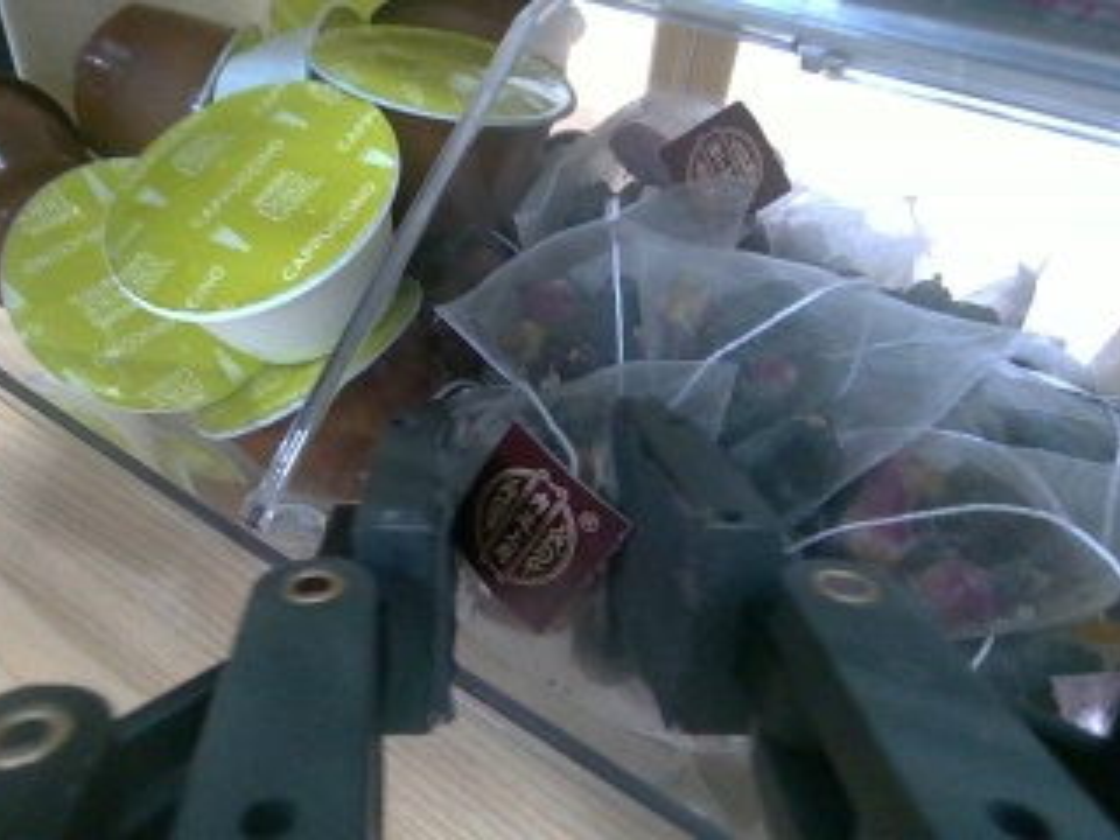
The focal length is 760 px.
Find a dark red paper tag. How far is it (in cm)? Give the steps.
Position in the image: (533, 523)
Edges: (474, 483), (587, 583)
Span in pixels = √((587 − 474)² + (583 − 483)²) = 151 px
Actual span ≈ 1.7 cm
Depth = focal length × actual span / span in pixels = 760 × 1.7 / 151 = 8.6 cm
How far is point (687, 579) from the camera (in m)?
0.074
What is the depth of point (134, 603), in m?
0.186
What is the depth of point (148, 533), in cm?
19.8
